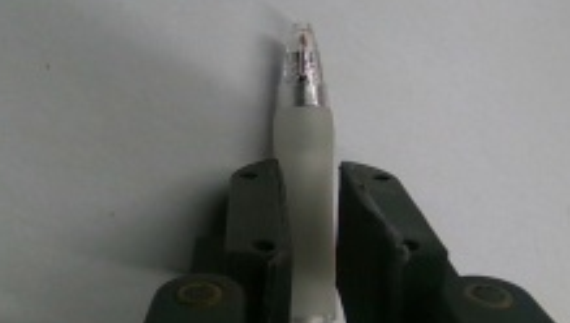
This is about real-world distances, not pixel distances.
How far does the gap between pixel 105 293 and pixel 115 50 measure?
0.136 feet

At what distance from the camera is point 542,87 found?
0.554 feet

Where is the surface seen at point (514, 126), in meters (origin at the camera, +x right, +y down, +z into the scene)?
(0.064, -0.010, 0.161)

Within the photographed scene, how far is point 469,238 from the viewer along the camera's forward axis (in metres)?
0.149

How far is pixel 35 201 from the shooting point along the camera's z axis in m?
0.089

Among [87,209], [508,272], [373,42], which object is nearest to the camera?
[87,209]

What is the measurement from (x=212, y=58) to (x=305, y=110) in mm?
22

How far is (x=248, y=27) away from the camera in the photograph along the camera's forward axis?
11.3 cm

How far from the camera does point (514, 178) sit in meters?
0.160

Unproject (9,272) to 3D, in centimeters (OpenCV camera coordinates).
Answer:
(-4.3, 1.7, 8.6)

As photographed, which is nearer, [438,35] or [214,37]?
[214,37]

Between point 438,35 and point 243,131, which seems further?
point 438,35

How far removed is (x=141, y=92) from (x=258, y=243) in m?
0.038

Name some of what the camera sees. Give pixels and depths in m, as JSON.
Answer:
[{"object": "pen", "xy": [308, 154], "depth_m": 0.098}]

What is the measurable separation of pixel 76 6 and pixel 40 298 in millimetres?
48

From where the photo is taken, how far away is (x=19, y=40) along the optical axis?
3.51 inches

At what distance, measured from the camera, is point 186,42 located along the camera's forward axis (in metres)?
0.105

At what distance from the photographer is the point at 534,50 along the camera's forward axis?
167 millimetres
